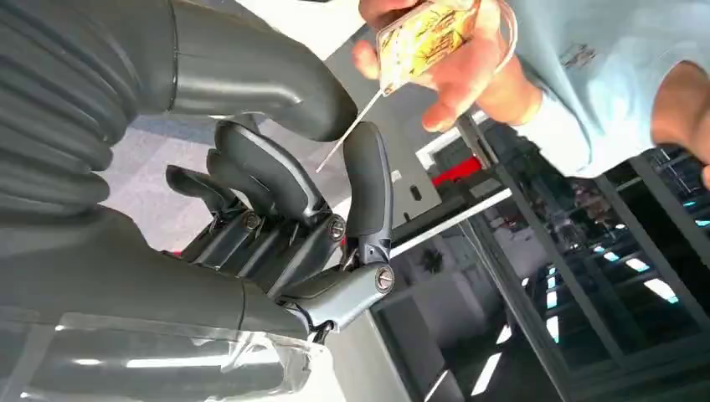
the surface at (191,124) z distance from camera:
72.1 inches
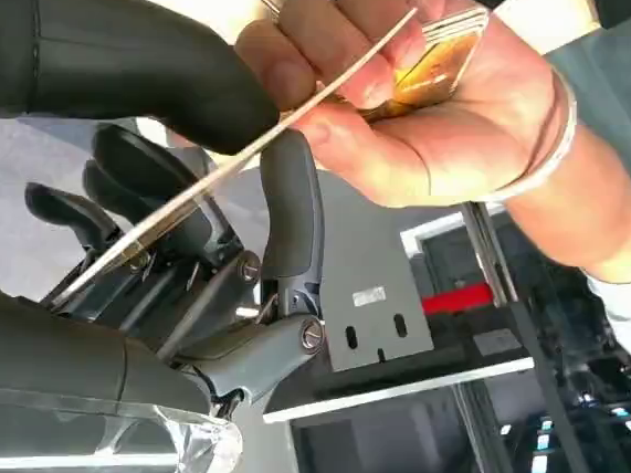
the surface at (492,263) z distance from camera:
49.4 inches
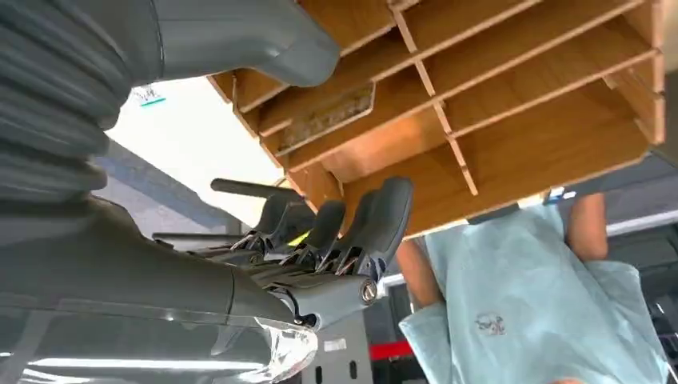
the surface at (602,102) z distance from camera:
8.6 inches
